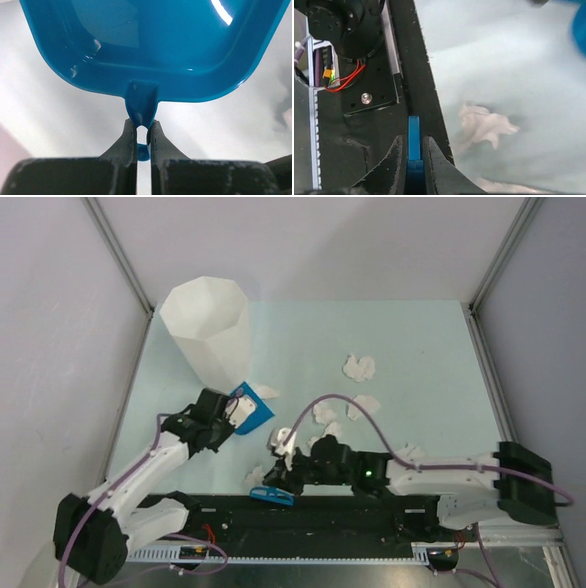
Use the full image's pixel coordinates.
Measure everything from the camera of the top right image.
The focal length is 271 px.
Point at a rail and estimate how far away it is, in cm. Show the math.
Pixel: (415, 69)
Endpoints: (399, 58), (426, 51)
Apparent size = √((426 − 399)² + (58 − 51)²) = 28 px
Actual size ≈ 3.8 cm
Depth = focal length × actual size / apparent size = 271 × 3.8 / 28 = 36.8 cm
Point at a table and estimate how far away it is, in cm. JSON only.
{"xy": [504, 69], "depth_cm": 32.8}
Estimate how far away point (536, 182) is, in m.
0.28
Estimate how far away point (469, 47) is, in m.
0.35
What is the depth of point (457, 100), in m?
0.33
